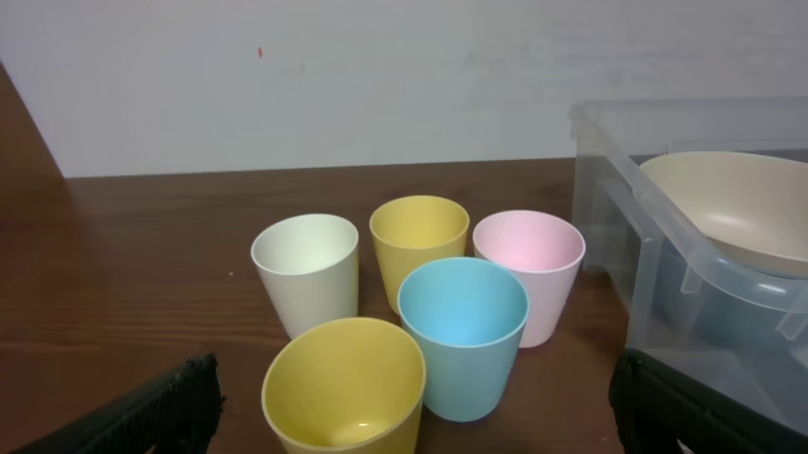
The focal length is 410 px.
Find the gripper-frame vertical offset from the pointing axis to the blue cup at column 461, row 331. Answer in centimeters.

12.1 cm down

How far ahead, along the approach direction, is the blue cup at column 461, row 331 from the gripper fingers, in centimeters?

15.8 cm

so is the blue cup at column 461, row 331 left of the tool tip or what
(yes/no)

No

